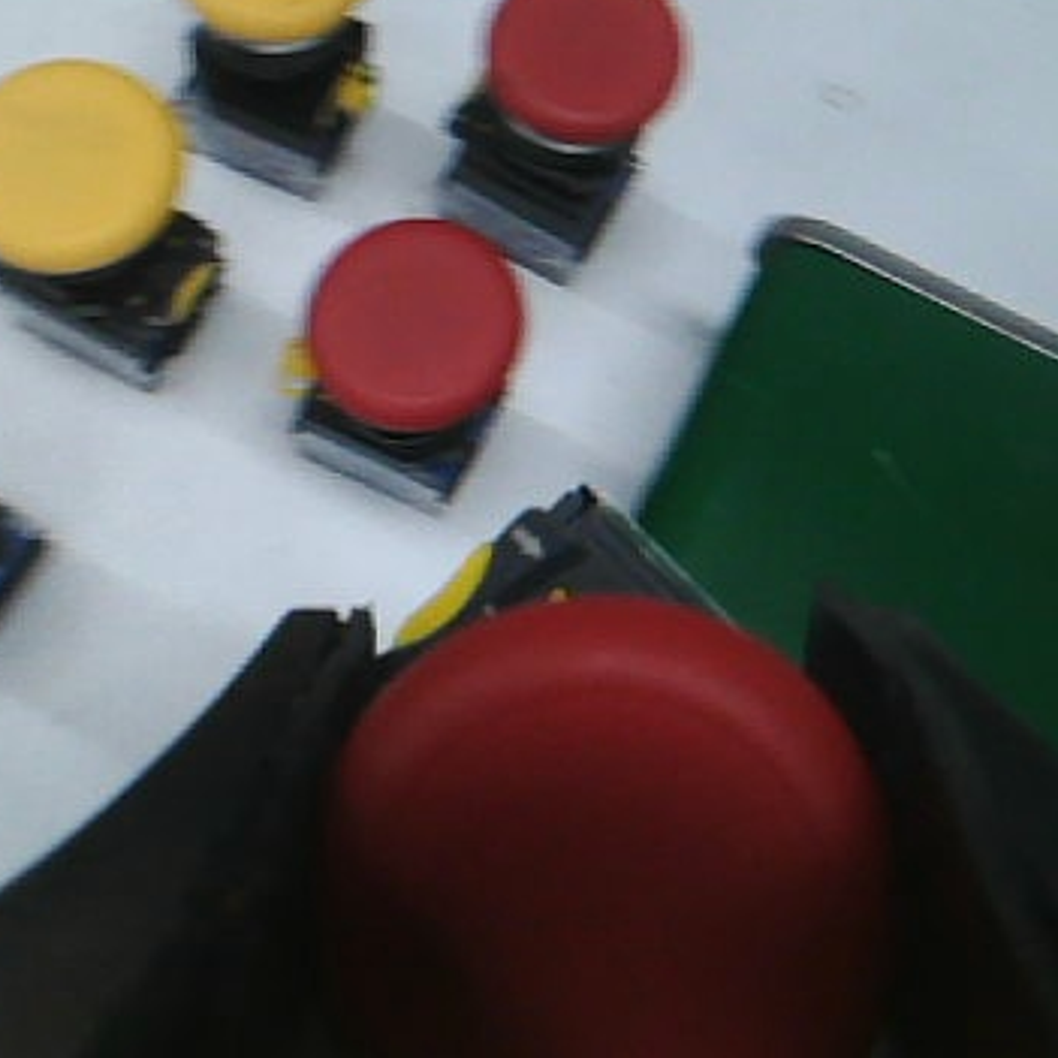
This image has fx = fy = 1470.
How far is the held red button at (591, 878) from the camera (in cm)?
9.6
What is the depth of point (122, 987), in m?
0.068
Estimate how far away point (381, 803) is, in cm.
9.8
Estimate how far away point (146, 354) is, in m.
0.293
